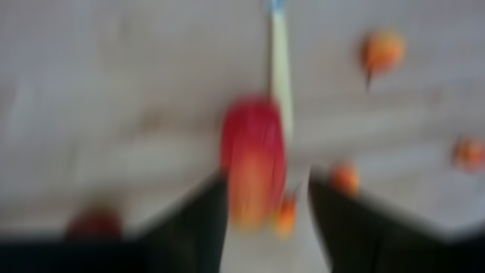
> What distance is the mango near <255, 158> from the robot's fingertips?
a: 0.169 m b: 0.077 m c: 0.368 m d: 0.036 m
b
